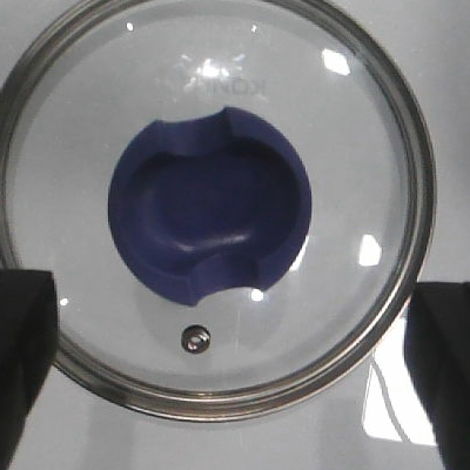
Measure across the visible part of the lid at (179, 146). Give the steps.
Physical size ≈ 17.7 cm
Opposite edges: (82, 2), (336, 379)
Size in pixels = √((336 - 82)² + (379 - 2)²) = 455 px
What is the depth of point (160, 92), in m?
0.228
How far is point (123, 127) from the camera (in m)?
0.228
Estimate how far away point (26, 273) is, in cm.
10.0
